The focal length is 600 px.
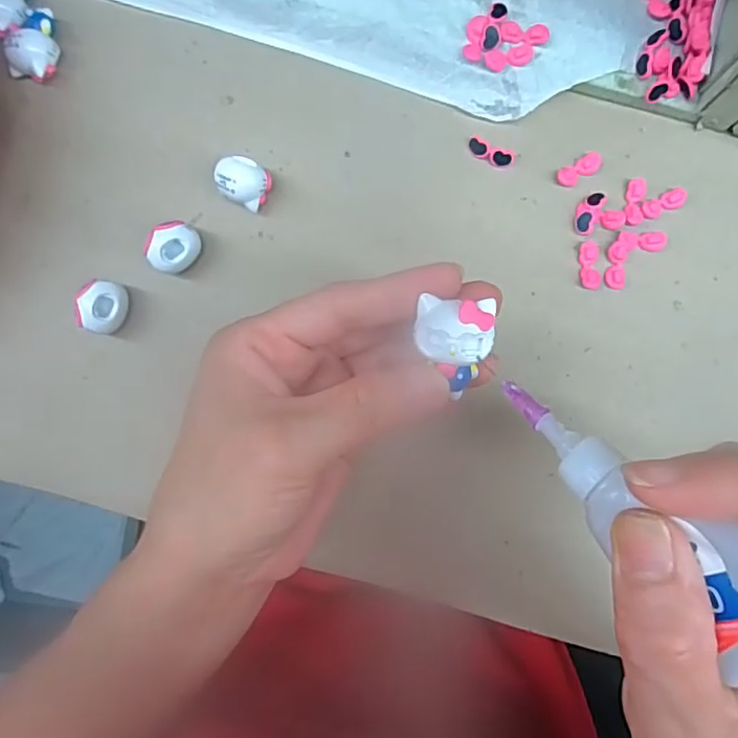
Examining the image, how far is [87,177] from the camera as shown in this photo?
30.9cm

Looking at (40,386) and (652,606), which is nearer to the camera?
(652,606)

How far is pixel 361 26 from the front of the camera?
297 mm

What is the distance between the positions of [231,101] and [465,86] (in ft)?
0.40

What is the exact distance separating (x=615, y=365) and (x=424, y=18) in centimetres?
20.0

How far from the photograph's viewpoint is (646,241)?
296 millimetres

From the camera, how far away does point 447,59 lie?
0.29 m

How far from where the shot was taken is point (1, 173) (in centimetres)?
30.7

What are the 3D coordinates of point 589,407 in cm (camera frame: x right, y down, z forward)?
(11.1, 1.9, 29.8)

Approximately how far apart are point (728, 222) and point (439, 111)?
0.531 ft

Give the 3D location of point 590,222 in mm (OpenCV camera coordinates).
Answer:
(113, -75, 297)

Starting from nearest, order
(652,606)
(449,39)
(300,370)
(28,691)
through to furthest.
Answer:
1. (652,606)
2. (300,370)
3. (28,691)
4. (449,39)

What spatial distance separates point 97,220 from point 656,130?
0.29m

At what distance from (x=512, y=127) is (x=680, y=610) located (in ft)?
0.80

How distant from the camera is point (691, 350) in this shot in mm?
299

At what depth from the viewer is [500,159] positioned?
0.30 metres

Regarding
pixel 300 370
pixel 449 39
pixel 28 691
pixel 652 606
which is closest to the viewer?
pixel 652 606

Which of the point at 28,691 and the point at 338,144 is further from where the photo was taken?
the point at 338,144

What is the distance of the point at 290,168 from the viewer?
0.31 metres

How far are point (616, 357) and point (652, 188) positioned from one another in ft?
0.30

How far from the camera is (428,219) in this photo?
303mm

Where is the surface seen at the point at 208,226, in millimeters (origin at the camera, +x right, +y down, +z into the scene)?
(-81, -73, 308)

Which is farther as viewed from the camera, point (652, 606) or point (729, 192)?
point (729, 192)
